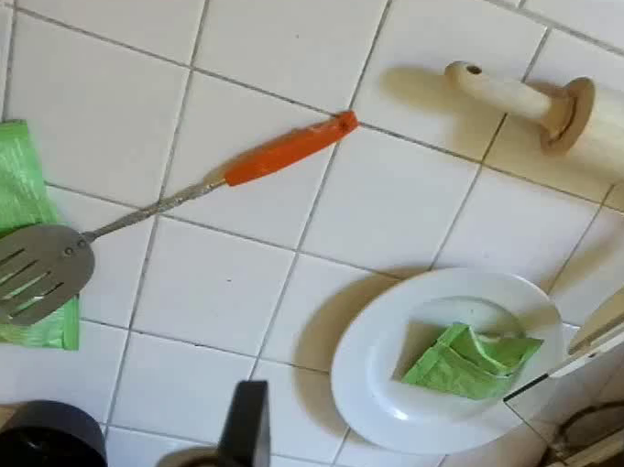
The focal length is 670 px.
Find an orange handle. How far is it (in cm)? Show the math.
Position in the image: (310, 139)
Endpoints: (224, 179), (355, 118)
Size in pixels = √((355 - 224)² + (179 - 118)²) = 145 px
Actual size ≈ 10.4 cm
Distance from the camera = focal length × actual size / size in pixels = 670 × 10.4 / 145 = 48.1 cm
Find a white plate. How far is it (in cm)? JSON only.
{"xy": [420, 420], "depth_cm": 63.4}
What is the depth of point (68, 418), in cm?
59.1
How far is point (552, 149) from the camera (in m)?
0.467
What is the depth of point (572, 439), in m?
0.678
